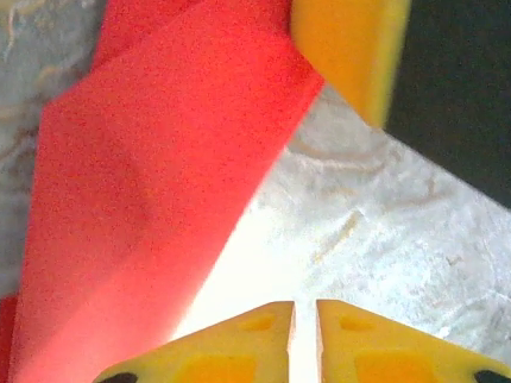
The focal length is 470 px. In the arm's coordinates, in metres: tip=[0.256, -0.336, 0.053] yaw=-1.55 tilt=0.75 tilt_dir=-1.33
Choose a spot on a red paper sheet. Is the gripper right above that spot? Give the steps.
Red paper sheet: at (157, 149)
Going straight down, the gripper lands at: (204, 255)
Offset right in the picture ≈ -0.010 m
Offset up in the picture ≈ 0.031 m
Picture right, in the arm's axes = (cos(yaw), sin(yaw)) = (cos(-1.55), sin(-1.55)) = (0.021, -1.000)
Picture up, in the arm's axes = (-sin(yaw), cos(yaw)) = (1.000, 0.021)
Move = offset right × picture right + offset up × picture up = -0.010 × (0.021, -1.000) + 0.031 × (1.000, 0.021) = (0.031, 0.011) m
Target = tip + move = (0.256, -0.336) + (0.031, 0.011) = (0.287, -0.325) m
Distance to move = √(0.031² + 0.011²) = 0.033 m
Lined up (within 0.02 m)? 0.033 ≥ 0.02, so no
